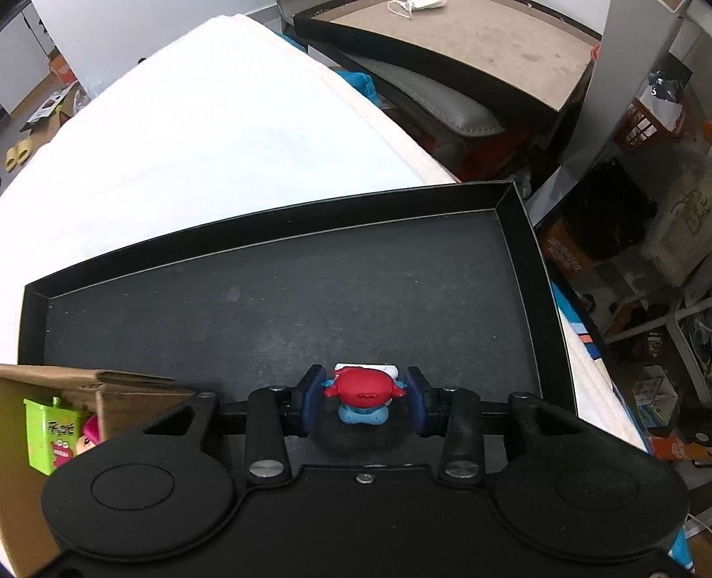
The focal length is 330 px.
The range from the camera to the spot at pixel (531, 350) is 19.5 centimetres.
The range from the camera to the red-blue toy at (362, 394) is 12.3 centimetres.
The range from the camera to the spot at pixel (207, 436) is 7.0 centimetres.
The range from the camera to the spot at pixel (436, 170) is 23.2 centimetres.
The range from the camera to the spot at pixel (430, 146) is 32.4 centimetres.
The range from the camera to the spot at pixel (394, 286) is 20.6 centimetres.
